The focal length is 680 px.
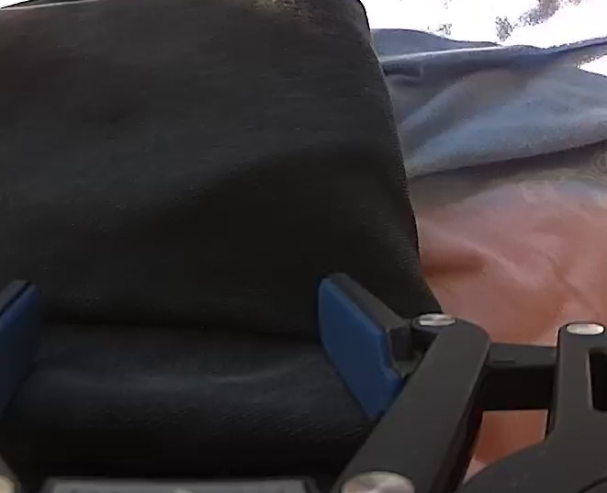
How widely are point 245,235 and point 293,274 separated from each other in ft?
0.05

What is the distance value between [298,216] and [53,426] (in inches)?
2.77

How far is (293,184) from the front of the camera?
0.16 metres

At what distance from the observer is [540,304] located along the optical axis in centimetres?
20.6

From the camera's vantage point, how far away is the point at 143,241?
152 mm

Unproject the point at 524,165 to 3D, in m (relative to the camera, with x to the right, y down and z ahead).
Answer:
(0.085, -0.028, 0.250)

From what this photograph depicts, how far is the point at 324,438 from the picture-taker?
0.13 metres

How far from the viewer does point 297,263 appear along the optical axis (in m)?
0.15

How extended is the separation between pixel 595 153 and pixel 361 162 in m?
0.13

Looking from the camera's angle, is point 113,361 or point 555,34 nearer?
point 113,361

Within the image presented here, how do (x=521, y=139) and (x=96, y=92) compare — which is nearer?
(x=96, y=92)

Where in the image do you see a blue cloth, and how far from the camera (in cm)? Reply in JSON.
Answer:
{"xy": [491, 106], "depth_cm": 27.3}

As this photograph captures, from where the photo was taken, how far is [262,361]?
0.458 ft

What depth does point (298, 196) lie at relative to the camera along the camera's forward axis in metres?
0.16

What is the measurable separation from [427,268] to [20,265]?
12.6 centimetres

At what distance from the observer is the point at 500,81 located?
0.936ft

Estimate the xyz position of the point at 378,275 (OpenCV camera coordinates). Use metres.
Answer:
(0.017, 0.007, 0.152)

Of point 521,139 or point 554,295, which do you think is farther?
point 521,139
